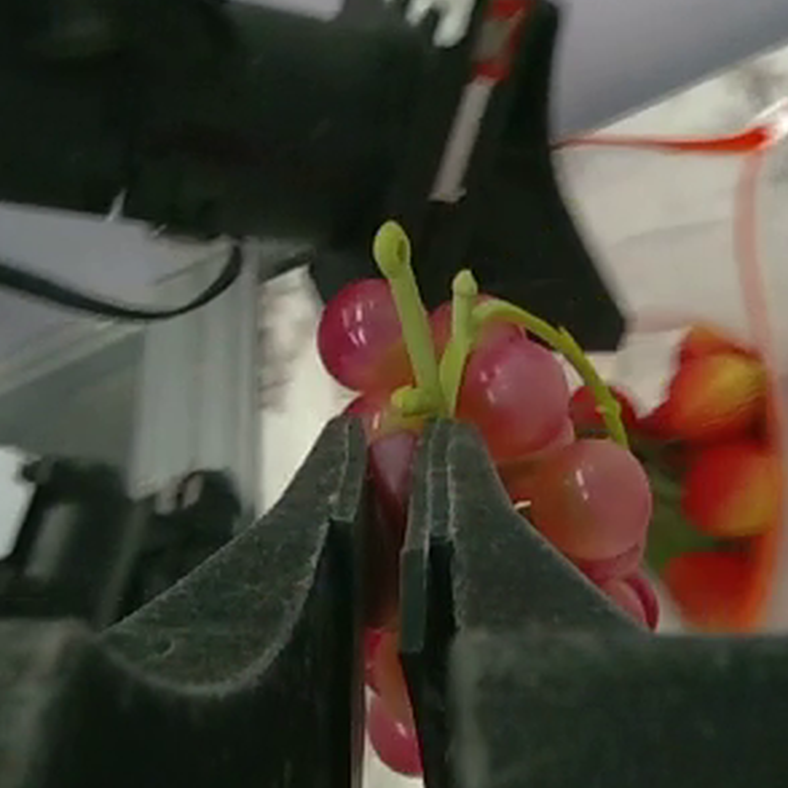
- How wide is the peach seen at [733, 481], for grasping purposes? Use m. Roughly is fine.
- The true width of the peach seen at [733, 481] is 0.03 m.
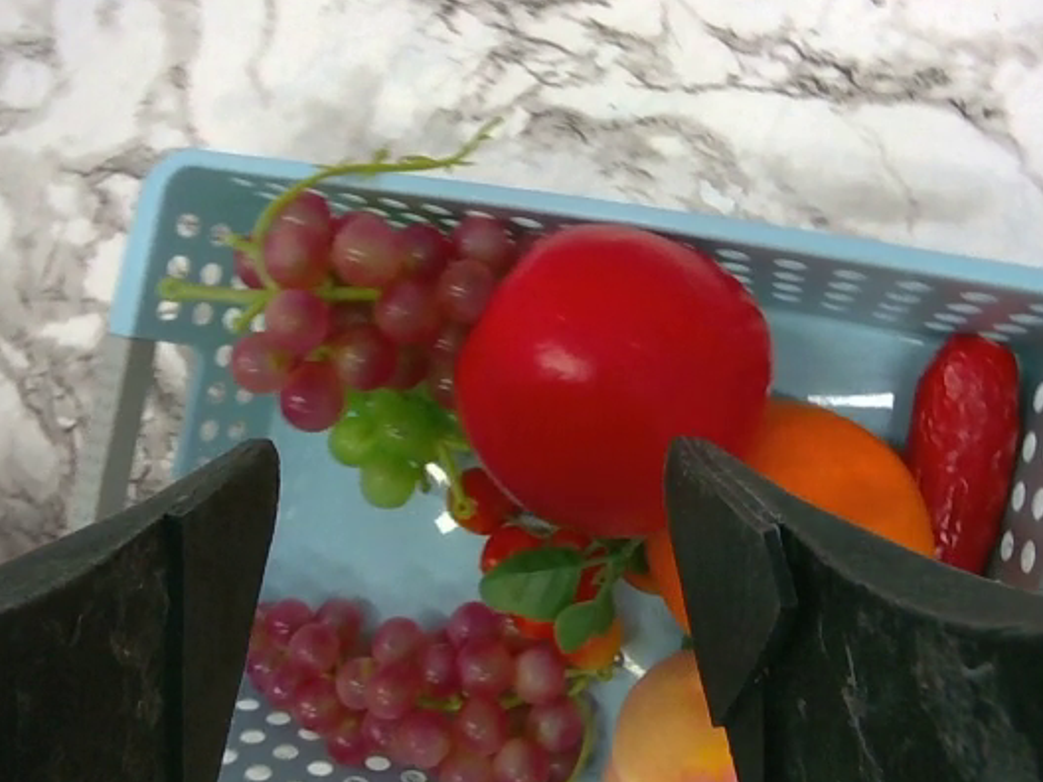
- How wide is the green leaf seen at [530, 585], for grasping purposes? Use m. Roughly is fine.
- The true width of the green leaf seen at [530, 585] is 0.02 m.
